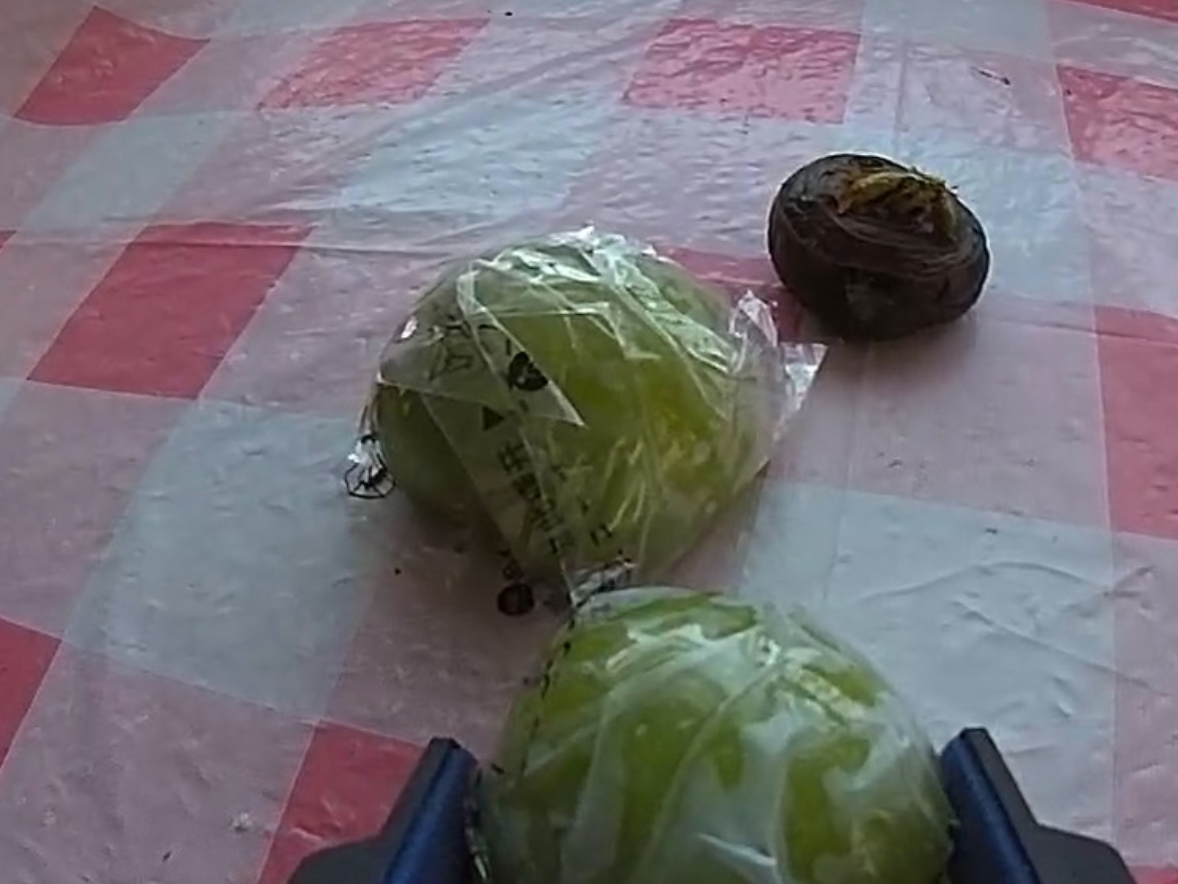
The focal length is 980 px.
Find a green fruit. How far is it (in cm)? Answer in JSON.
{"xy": [711, 808], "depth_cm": 9.3}
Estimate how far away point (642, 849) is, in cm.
9.3
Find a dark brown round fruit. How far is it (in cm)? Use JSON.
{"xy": [877, 251], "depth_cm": 16.5}
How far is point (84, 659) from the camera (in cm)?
14.2
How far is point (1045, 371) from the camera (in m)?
0.17
